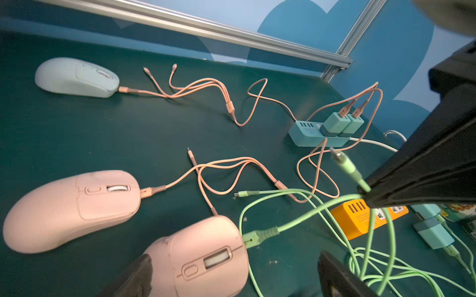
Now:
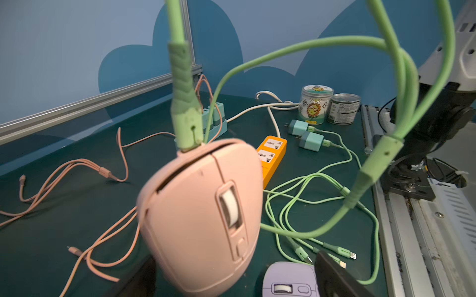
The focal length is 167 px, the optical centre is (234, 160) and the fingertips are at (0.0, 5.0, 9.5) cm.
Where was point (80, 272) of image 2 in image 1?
[189, 176]
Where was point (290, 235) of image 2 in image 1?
out of view
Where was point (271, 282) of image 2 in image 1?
out of view
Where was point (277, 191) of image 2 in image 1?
[367, 253]
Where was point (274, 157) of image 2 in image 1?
[386, 218]
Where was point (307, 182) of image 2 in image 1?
[409, 275]
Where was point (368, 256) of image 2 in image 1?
out of view
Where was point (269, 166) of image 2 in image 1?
[378, 224]
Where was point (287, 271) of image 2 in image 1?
out of view
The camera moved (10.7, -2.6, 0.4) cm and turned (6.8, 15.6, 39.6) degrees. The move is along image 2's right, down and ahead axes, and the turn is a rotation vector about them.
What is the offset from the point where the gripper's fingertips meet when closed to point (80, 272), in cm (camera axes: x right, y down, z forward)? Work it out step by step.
In image 1: (189, 176)
Lens distortion: small
Without the rotation = (189, 176) rotated by (-6.8, -15.6, -39.6) degrees = (168, 243)
Disparity in x = 168 − 80 = 88 px
Pixels from centre = 168 − 234 = -66 px
Depth = (focal length × move right − pixels from centre × move ahead) ÷ disparity = (167 × 10.7 − (-66) × 0.4) ÷ 88 = (1786.9 − (-26.4)) ÷ 88 = 1813.3 ÷ 88 = 20.6 cm
Right of the camera ≈ -19.1 cm
Down from the camera ≈ 12.9 cm
Offset = (right, down, depth) − fingertips = (-19.1, 12.9, 20.6) − (0.0, 5.0, 9.5) = (-19.1, 7.9, 11.1) cm
Is that point where the fingertips would close? no
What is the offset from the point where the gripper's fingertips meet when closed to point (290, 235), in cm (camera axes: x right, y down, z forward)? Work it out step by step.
In image 1: out of view, so can't triangulate
Depth by eye ≈ 23.0 cm
Right of the camera ≈ 7.7 cm
Down from the camera ≈ 9.7 cm
Offset = (right, down, depth) − fingertips = (7.7, 9.7, 23.0) − (0.0, 5.0, 9.5) = (7.7, 4.7, 13.5) cm
Is that point where the fingertips would close? no
